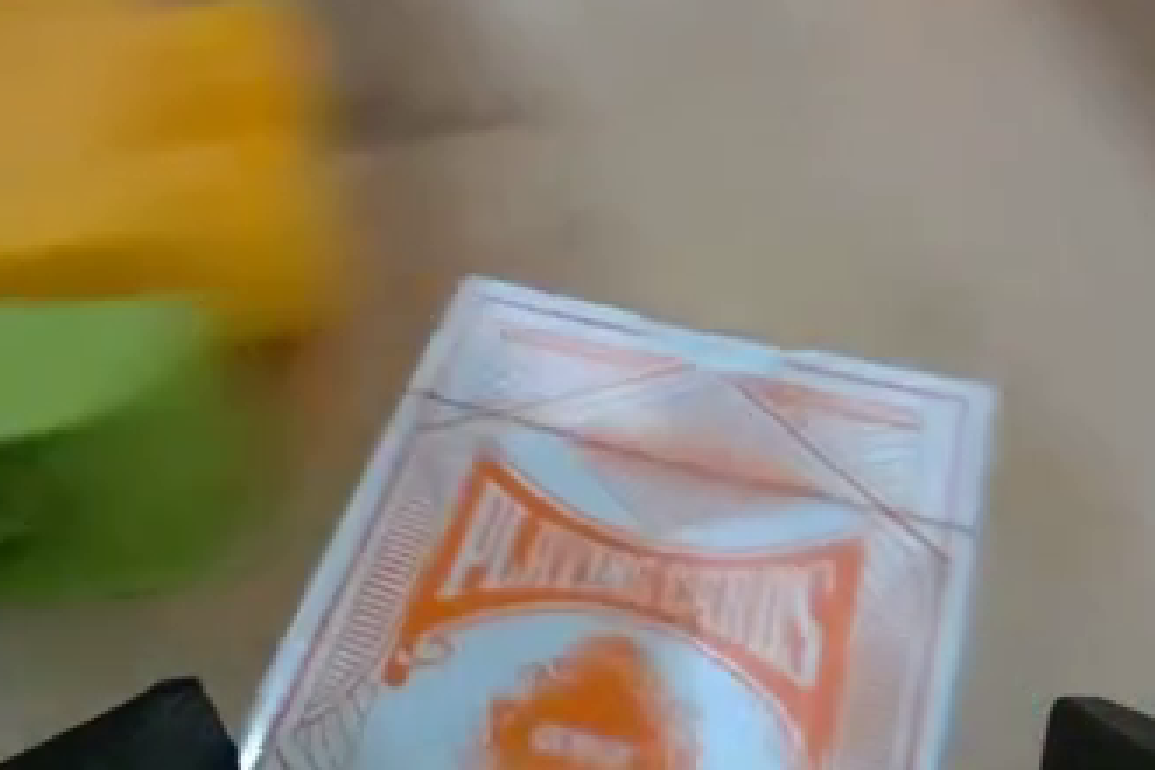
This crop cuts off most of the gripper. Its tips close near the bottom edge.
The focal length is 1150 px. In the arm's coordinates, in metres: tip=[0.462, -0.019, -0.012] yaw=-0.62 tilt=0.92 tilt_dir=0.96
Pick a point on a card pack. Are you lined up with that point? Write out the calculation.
Card pack: pixel (600, 715)
Going straight down, the gripper lands at: (639, 741)
Gap right in the image ≈ -0.004 m
Gap up in the image ≈ 0.003 m
Image right, in the arm's axes = (cos(yaw), sin(yaw)) = (cos(-0.62), sin(-0.62)) = (0.814, -0.581)
Image up, in the arm's axes = (-sin(yaw), cos(yaw)) = (0.581, 0.814)
Move = gap right · image right + gap up · image up = -0.004 · (0.814, -0.581) + 0.003 · (0.581, 0.814) = (-0.002, 0.005) m
Goal = tip + move = (0.462, -0.019) + (-0.002, 0.005) = (0.460, -0.014) m
Length of the move = √((-0.002)² + 0.005²) = 0.005 m
Lined up (within 0.02 m)? 0.005 < 0.02, so yes
